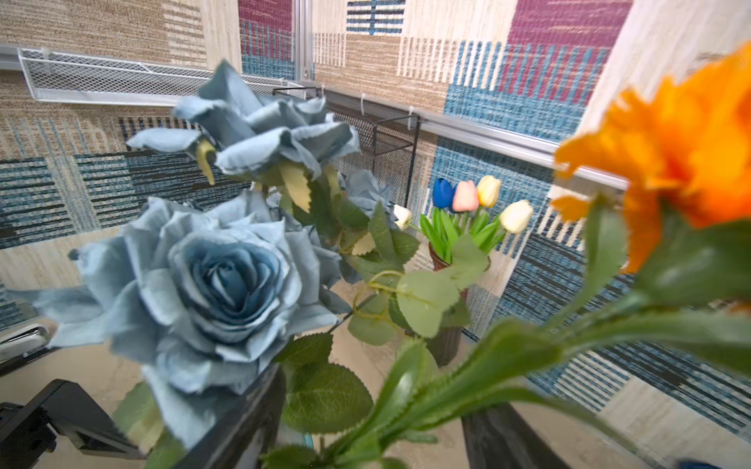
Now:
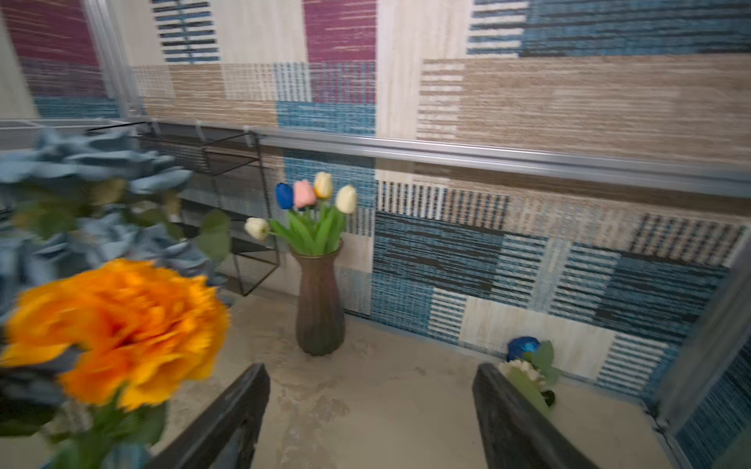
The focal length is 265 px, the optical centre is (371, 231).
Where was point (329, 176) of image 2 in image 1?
[497, 183]
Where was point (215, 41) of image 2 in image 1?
[402, 12]
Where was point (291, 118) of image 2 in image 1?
[461, 106]
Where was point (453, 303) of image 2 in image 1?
[605, 374]
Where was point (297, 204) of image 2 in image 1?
[456, 207]
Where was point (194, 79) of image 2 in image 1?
[369, 51]
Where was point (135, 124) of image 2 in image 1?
[307, 88]
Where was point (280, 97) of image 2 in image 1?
[456, 80]
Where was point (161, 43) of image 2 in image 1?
[347, 12]
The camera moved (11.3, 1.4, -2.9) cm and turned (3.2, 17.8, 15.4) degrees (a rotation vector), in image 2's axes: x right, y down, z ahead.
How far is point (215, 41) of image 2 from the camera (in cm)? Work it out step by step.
In image 1: (402, 12)
Lens distortion: small, but non-square pixels can throw off triangulation
Estimated depth ≈ 52.1 cm
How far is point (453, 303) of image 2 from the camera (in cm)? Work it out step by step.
In image 1: (605, 374)
Lens distortion: small, but non-square pixels can throw off triangulation
Estimated depth ≈ 56.6 cm
